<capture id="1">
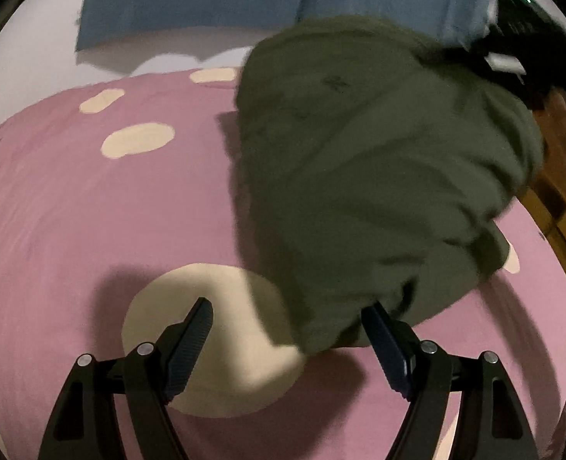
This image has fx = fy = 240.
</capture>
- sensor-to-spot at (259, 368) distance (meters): 0.11
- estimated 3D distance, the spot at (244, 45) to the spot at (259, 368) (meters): 0.84
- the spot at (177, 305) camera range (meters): 0.13
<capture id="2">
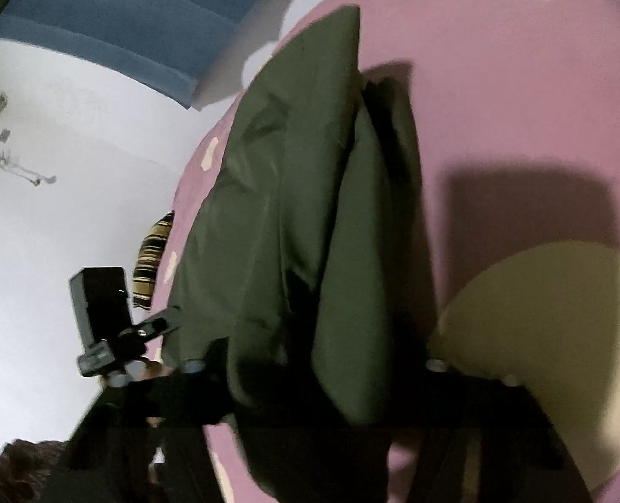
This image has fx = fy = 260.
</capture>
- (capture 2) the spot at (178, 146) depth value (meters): 1.12
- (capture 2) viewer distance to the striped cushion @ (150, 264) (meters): 0.86
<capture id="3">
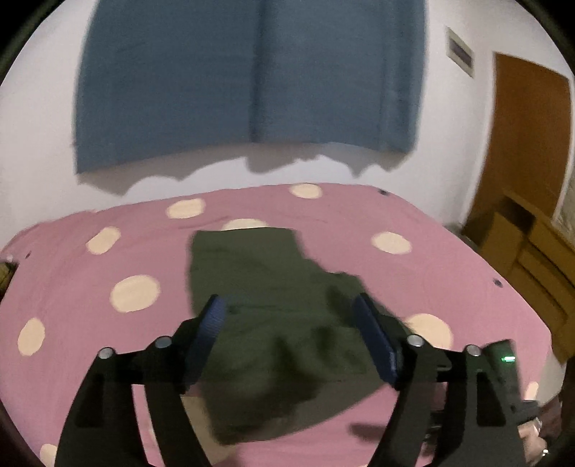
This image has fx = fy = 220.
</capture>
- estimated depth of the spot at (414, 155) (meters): 1.11
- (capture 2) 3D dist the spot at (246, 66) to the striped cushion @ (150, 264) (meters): 0.78
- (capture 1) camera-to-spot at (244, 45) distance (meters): 0.59
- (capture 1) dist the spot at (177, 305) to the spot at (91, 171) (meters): 0.20
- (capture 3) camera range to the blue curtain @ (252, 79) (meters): 0.60
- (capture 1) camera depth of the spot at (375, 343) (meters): 0.09
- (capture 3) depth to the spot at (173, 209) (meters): 0.56
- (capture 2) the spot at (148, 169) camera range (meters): 1.23
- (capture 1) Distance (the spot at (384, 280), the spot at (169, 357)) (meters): 0.09
